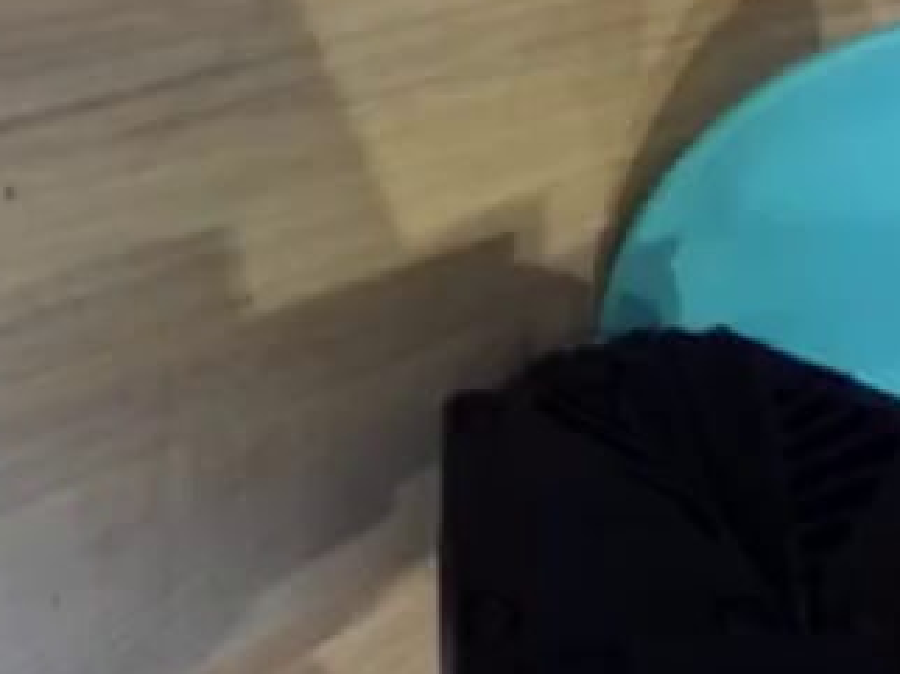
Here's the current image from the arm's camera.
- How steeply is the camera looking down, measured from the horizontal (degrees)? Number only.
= 38
